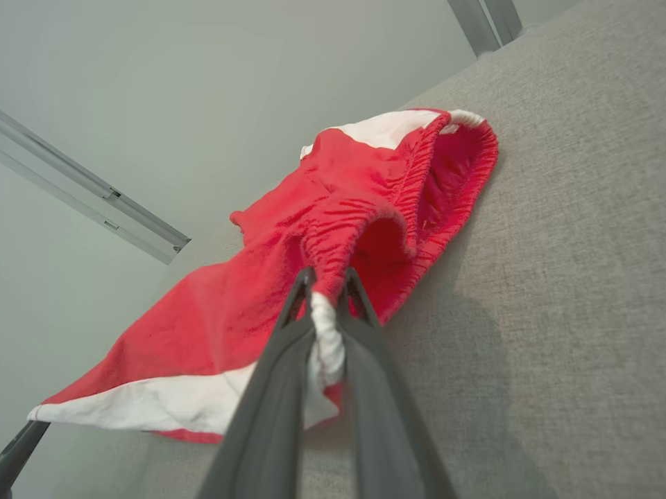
The spot at (77, 92) and the spot at (647, 468): which is further from the camera?
Answer: The spot at (77, 92).
What distance is the spot at (524, 393) from the camera at (centimetres)?
Answer: Approximately 12.9 centimeters.
Which one is more in the foreground, the spot at (576, 197) or the spot at (610, 318)?
Answer: The spot at (610, 318).
How far is the spot at (59, 294) from me, looking through this camera (centimetres)?
Answer: Approximately 77.9 centimeters.
